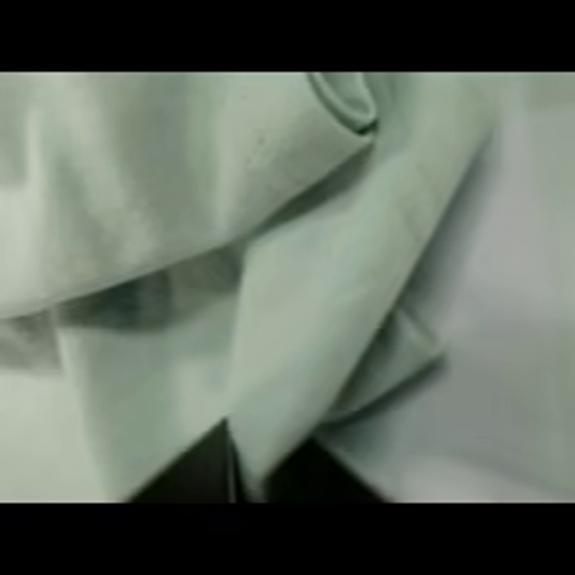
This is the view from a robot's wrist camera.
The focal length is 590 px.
In camera coordinates, the point at (486, 268) has a depth of 0.115 meters.
The camera sees the point at (496, 401) at a depth of 0.123 meters.
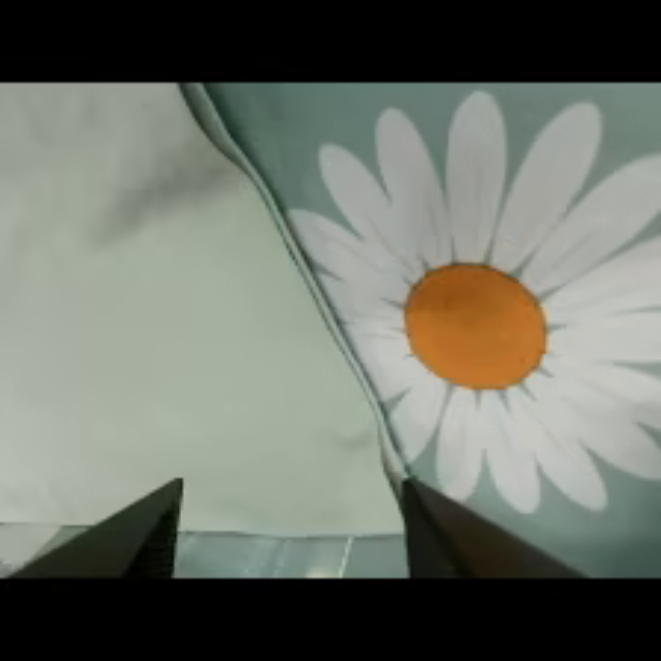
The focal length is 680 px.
In camera coordinates, the point at (208, 187) has a depth of 0.202 meters.
The camera sees the point at (246, 272) at a depth of 0.211 meters.
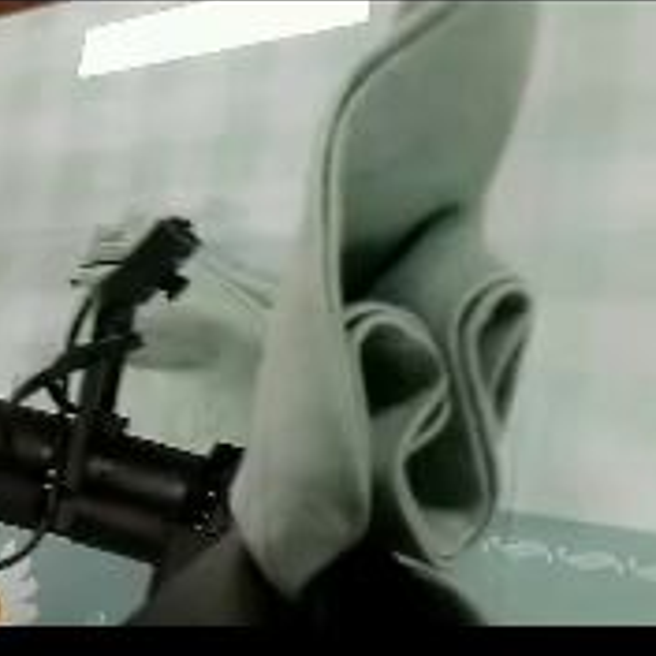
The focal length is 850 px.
In camera coordinates, the point at (620, 206) has a depth of 0.451 meters.
The camera sees the point at (572, 590) at a depth of 0.423 meters.
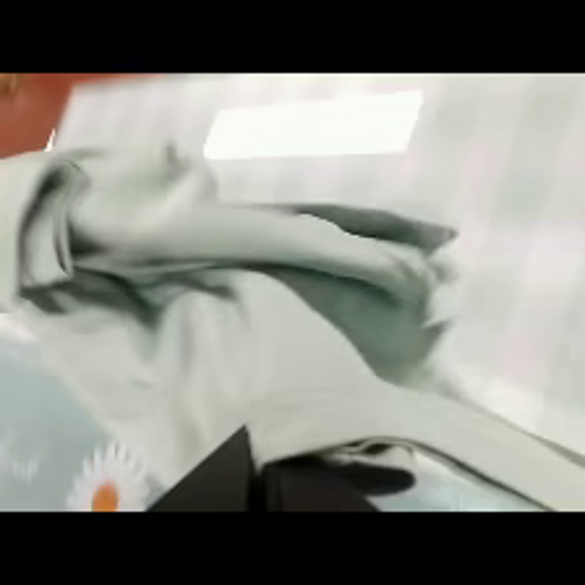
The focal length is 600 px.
In camera coordinates, the point at (246, 176) has a depth of 0.665 meters.
The camera sees the point at (424, 100) at a depth of 0.566 meters.
